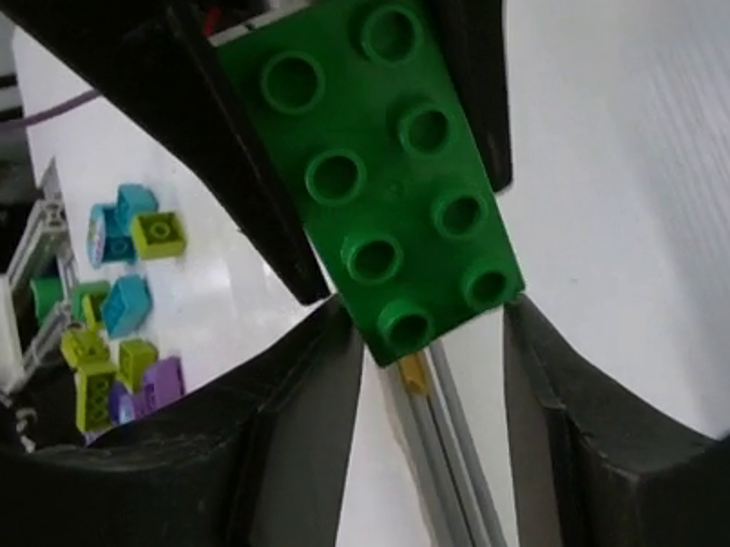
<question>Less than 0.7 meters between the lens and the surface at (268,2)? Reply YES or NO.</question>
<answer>YES</answer>
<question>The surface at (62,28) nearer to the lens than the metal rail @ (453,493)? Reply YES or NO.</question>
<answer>YES</answer>
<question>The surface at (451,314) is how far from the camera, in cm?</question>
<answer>13 centimeters</answer>
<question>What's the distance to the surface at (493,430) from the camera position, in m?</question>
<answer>0.31 meters</answer>
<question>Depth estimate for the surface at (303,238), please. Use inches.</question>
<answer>5 inches</answer>
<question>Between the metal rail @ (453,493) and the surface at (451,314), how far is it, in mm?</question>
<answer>230 millimeters</answer>
